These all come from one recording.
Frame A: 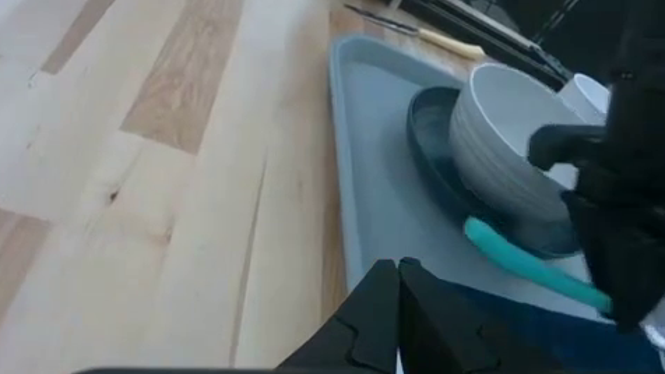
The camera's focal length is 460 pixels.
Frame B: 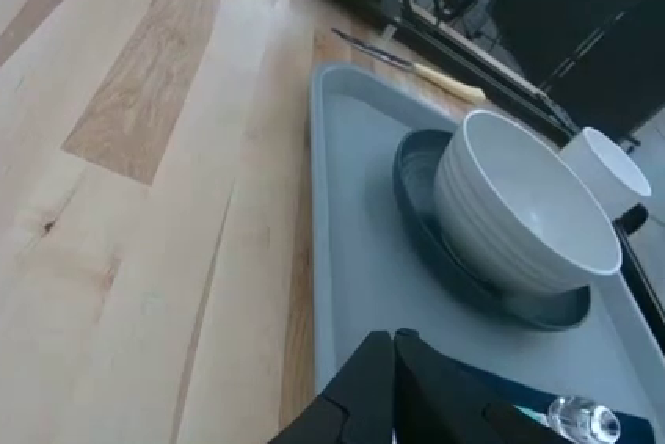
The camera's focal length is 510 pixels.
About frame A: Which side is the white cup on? right
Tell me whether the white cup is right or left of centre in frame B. right
